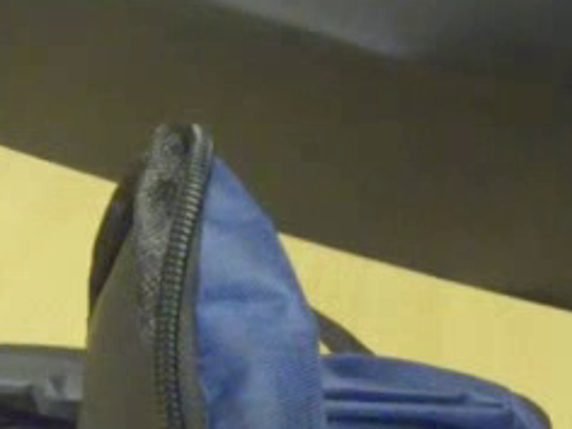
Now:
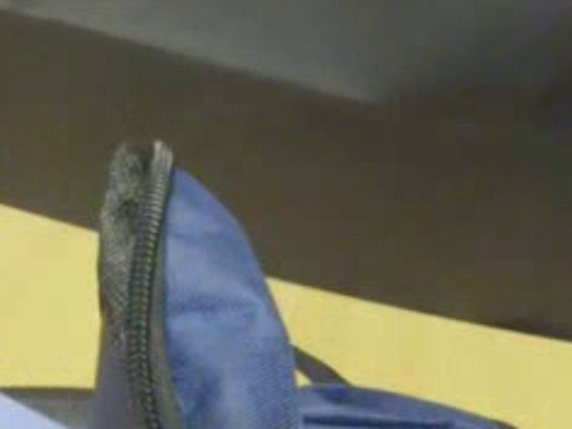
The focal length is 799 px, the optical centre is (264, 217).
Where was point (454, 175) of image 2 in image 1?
[482, 139]
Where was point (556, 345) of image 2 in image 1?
out of view
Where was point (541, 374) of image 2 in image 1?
[558, 346]
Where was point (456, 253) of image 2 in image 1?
[479, 218]
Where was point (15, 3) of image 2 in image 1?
out of view
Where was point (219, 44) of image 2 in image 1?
out of view
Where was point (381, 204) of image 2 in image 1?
[405, 165]
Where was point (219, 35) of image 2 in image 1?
out of view
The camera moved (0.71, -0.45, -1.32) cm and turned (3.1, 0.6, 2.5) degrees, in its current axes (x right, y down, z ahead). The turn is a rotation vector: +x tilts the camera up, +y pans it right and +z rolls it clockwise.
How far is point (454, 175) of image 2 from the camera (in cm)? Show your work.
In image 1: (482, 139)
Lens distortion: too large to triangulate
Depth ~ 51.7 cm
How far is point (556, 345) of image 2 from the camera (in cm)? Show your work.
In image 1: out of view, so can't triangulate
Depth ~ 58.0 cm
